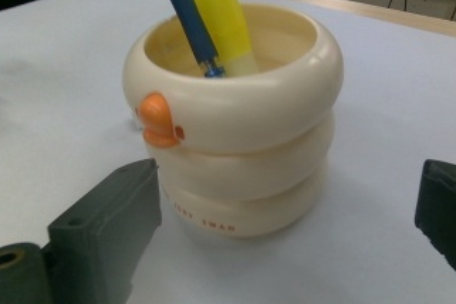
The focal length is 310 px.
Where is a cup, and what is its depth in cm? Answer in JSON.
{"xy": [237, 131], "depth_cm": 11.4}
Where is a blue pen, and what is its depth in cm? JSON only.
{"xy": [193, 29], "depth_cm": 14.9}
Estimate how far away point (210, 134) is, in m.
0.11
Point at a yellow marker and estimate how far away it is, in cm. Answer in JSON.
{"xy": [228, 23], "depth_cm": 15.5}
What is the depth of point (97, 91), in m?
0.29
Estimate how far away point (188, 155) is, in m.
0.13
